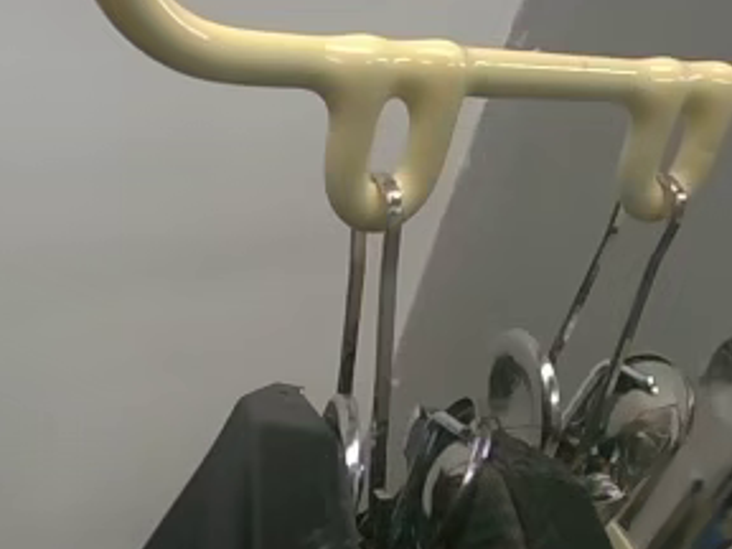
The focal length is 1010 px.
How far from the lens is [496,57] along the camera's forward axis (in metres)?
0.12

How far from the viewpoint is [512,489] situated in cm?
8.0

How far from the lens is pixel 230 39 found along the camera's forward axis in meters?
0.10

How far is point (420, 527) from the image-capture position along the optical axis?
88mm

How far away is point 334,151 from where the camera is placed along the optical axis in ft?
0.36
